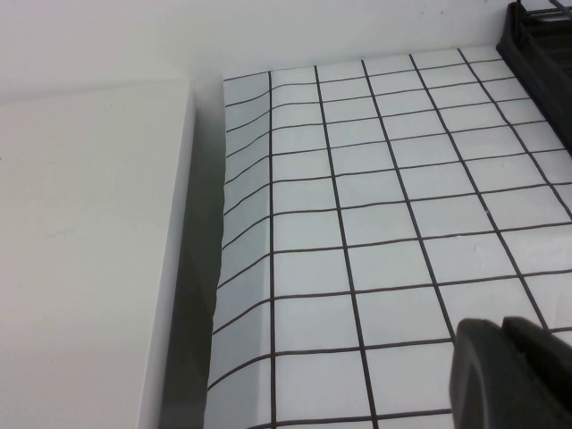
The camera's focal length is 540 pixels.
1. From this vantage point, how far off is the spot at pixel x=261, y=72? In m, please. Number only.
0.616
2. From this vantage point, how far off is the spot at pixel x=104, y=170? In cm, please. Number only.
49.6
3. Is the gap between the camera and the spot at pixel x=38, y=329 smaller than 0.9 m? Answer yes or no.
Yes
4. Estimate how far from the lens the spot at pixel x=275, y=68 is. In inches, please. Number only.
24.1
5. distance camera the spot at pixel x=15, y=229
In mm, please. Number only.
440
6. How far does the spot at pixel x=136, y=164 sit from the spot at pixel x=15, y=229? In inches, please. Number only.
4.5
